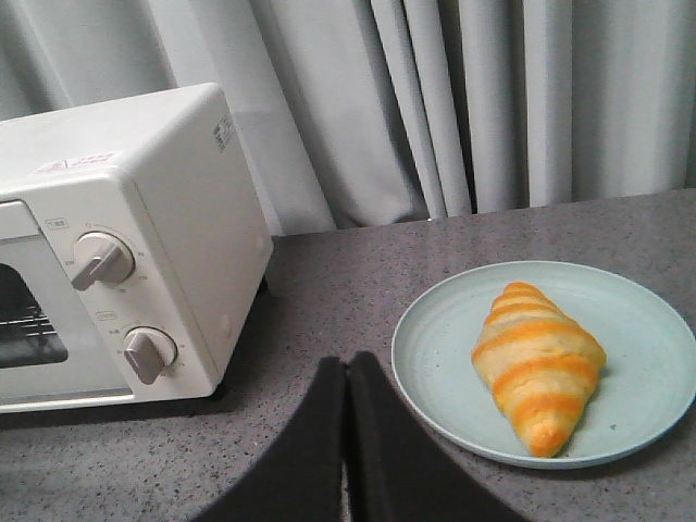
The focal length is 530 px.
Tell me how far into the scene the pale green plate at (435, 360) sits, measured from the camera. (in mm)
404 mm

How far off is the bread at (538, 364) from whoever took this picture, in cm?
32.5 cm

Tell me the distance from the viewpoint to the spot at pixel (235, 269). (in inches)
17.3 in

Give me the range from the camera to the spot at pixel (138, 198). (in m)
0.315 m

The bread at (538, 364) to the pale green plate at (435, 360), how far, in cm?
9.5 cm

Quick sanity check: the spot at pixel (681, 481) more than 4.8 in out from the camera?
Yes

